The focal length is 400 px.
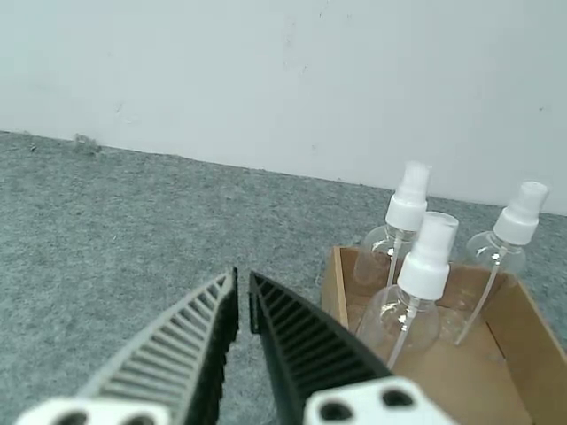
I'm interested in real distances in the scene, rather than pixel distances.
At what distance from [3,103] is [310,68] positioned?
38.3 cm

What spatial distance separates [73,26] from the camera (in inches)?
17.52

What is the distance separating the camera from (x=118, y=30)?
0.447 metres

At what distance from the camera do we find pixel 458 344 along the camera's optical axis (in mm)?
359

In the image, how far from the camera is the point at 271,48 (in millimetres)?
457

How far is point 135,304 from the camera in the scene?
12.97 inches

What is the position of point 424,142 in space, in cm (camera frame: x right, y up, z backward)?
(18.6, 9.7, -52.5)

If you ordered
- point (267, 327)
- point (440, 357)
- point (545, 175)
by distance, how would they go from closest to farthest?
1. point (267, 327)
2. point (440, 357)
3. point (545, 175)

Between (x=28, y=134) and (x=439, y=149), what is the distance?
21.16 inches

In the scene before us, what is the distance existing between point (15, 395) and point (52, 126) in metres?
0.367

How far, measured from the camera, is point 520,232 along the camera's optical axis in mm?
297

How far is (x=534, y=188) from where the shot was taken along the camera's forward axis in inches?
11.26

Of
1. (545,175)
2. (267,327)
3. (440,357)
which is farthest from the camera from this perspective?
(545,175)

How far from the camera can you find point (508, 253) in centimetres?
30.9

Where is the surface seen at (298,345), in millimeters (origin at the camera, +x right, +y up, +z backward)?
(4, -31, -94)

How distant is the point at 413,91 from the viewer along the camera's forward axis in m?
0.485

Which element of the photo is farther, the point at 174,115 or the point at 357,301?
the point at 174,115

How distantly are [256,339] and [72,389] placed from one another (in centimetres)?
13.2

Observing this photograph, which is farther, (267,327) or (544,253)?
(544,253)

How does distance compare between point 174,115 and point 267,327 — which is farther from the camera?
point 174,115

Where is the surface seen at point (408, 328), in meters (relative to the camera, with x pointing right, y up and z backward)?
(0.073, -0.066, -0.232)

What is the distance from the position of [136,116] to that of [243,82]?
0.469ft

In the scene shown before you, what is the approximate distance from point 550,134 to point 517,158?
4.6 cm
